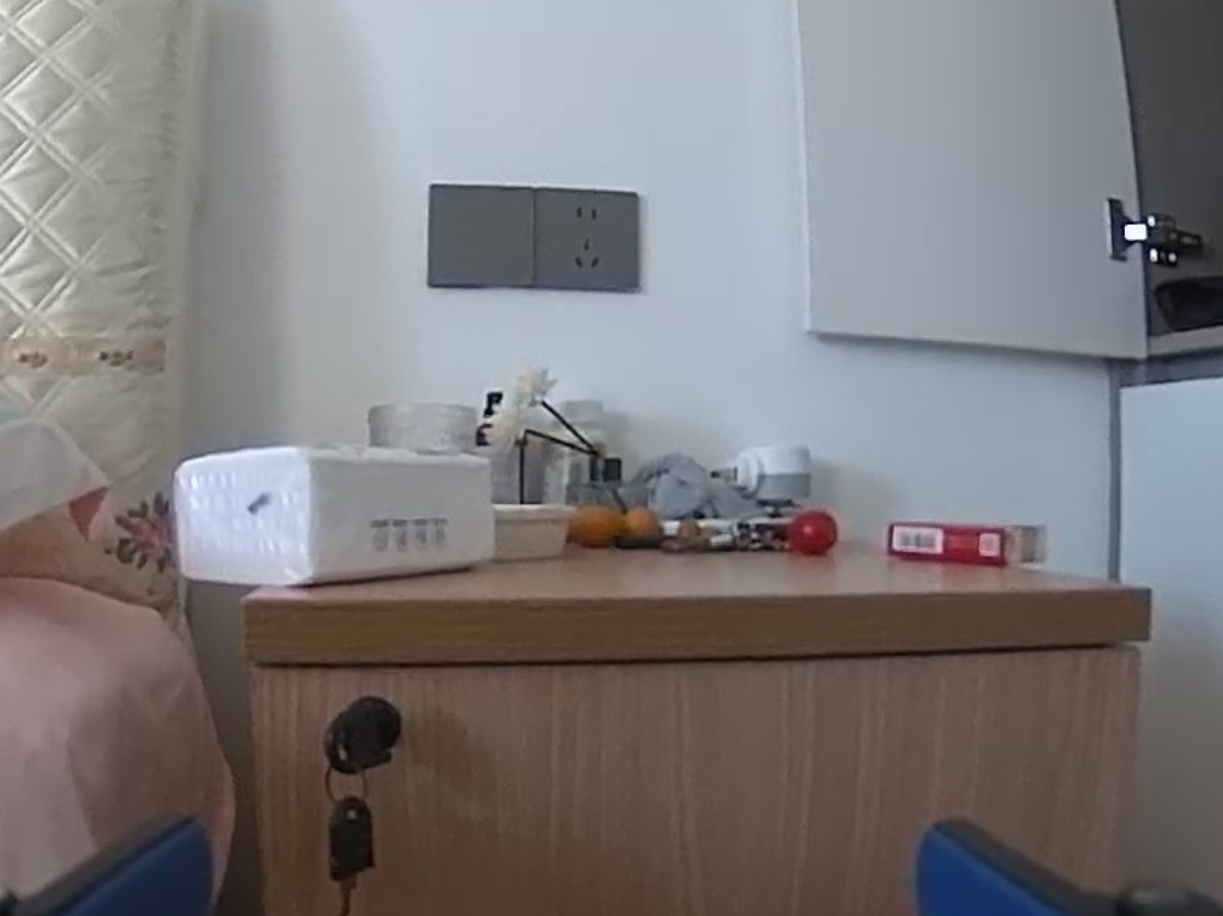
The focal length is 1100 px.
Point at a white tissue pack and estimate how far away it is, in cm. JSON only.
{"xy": [335, 513], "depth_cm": 46.6}
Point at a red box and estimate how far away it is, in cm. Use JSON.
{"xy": [963, 544], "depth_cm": 62.2}
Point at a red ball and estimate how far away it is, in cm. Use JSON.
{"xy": [814, 533], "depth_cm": 69.7}
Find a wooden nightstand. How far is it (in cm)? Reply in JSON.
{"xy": [692, 815], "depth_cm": 45.5}
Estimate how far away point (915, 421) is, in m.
0.948
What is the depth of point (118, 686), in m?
0.515
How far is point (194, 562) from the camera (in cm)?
49.1
